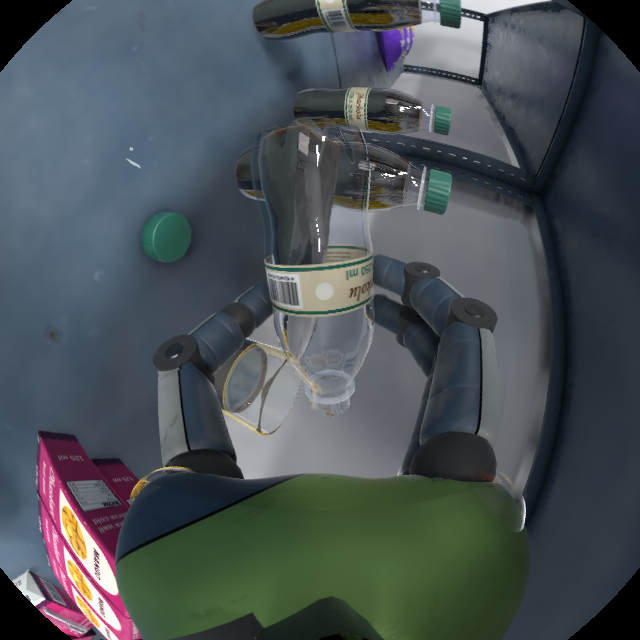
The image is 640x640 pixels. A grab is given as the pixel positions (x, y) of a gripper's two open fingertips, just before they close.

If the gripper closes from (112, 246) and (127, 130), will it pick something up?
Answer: No

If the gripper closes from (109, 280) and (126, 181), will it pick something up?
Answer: No

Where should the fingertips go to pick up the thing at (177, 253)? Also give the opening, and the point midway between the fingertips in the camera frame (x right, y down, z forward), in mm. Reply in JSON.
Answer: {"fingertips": [[157, 277], [171, 196]], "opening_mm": 53, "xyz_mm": [-98, -52, 125]}

